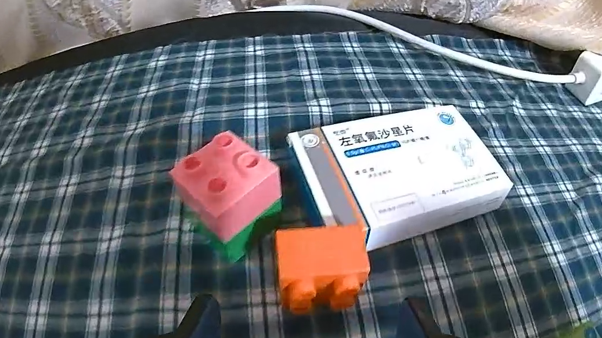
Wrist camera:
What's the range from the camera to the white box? 157 mm
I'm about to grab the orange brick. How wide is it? 31 mm
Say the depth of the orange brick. 119 mm
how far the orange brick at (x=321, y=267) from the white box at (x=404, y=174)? 65 mm
